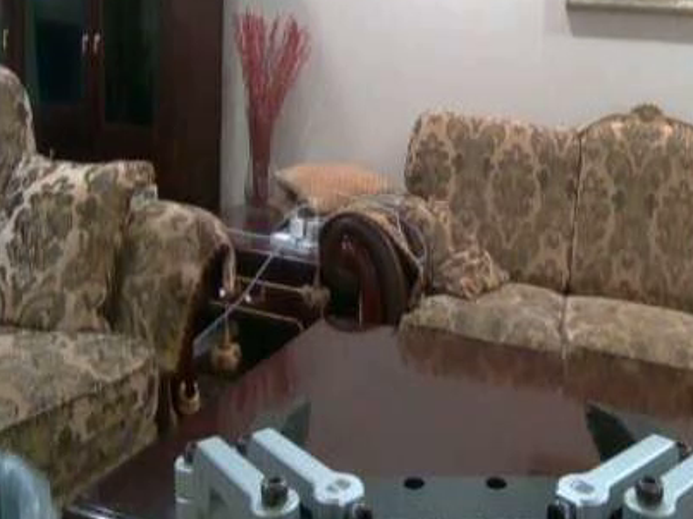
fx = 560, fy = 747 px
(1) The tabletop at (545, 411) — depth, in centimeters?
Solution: Approximately 109 cm.
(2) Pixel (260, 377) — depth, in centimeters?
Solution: Approximately 118 cm.
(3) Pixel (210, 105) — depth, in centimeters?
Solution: Approximately 314 cm.
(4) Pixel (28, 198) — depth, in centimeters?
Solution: Approximately 166 cm.
